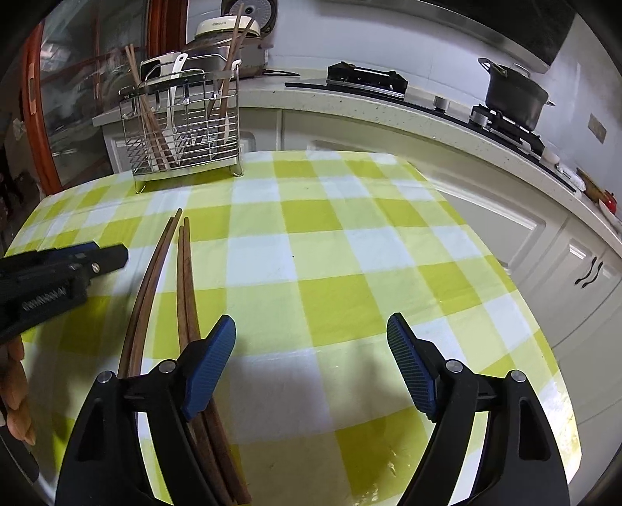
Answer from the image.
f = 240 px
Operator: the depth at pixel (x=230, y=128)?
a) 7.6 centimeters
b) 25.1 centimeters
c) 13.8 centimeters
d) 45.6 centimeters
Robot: b) 25.1 centimeters
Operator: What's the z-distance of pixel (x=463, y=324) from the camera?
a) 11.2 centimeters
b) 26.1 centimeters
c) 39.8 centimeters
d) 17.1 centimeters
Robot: d) 17.1 centimeters
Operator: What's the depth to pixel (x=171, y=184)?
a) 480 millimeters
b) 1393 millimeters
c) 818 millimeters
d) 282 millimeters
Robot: d) 282 millimeters
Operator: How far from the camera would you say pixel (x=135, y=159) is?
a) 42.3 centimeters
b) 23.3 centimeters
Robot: b) 23.3 centimeters
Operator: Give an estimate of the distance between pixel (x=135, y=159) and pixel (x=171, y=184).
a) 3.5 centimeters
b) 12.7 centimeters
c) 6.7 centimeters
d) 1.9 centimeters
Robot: c) 6.7 centimeters
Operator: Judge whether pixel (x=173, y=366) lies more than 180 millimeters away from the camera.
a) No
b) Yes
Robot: a) No
